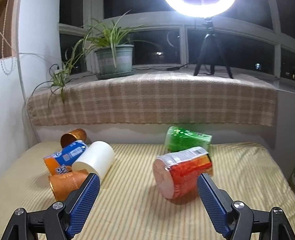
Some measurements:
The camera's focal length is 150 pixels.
The image puts the red cup at pixel 181,173 at a depth of 8.8 inches.
Relative to the camera, the point at 175,214 sits at a depth of 8.6 inches.
The point at 131,153 is at a depth of 15.9 inches.
Between the point at 131,153 and the point at 175,214, the distance is 8.7 inches.
The camera is separated from the point at 106,156 by 12.5 inches.
The camera is separated from the point at 189,165 by 9.3 inches.
From the camera's viewpoint, the closer of the point at 259,169 and the point at 251,189 is the point at 251,189.
